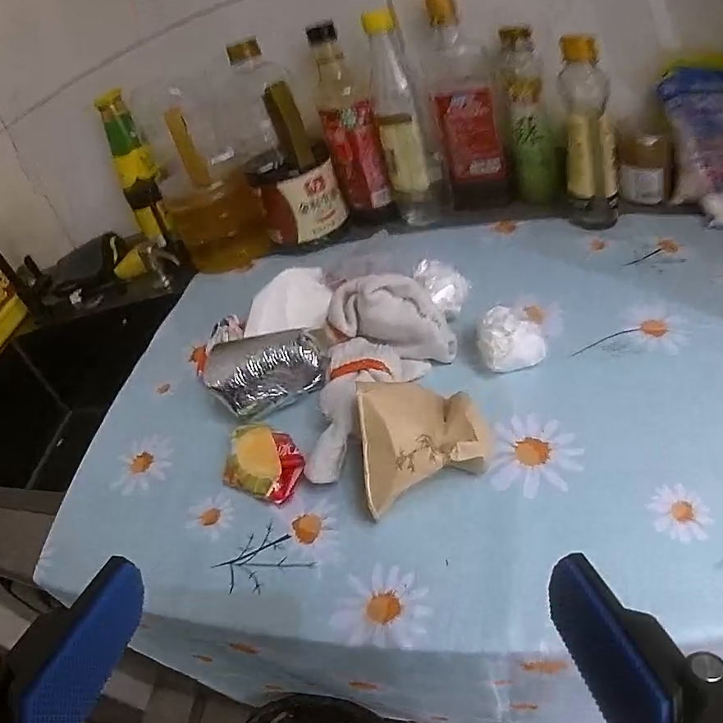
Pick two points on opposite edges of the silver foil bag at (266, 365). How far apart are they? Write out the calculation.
Physical size ≈ 5.5 cm
Edge pixels: (261, 335), (274, 408)
Size in the image = sqrt((274 - 261)^2 + (408 - 335)^2) = 74 px
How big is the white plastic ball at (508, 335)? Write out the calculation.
Physical size ≈ 4.7 cm
Edge pixels: (499, 305), (519, 370)
Size in the image = sqrt((519 - 499)^2 + (370 - 305)^2) = 68 px
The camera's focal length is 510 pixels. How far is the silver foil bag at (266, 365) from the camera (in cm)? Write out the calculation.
Depth = focal length * physical size / size in the image = 510 * 5.5 / 74 = 37.9 cm
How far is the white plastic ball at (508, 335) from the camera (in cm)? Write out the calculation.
Depth = focal length * physical size / size in the image = 510 * 4.7 / 68 = 35.2 cm
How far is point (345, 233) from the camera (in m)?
0.556
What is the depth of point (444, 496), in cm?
29.8
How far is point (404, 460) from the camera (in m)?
0.263
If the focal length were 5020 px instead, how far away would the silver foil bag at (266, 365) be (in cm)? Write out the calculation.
Depth = focal length * physical size / size in the image = 5020 * 5.5 / 74 = 373.1 cm
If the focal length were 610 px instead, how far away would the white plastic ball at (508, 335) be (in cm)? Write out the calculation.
Depth = focal length * physical size / size in the image = 610 * 4.7 / 68 = 42.2 cm
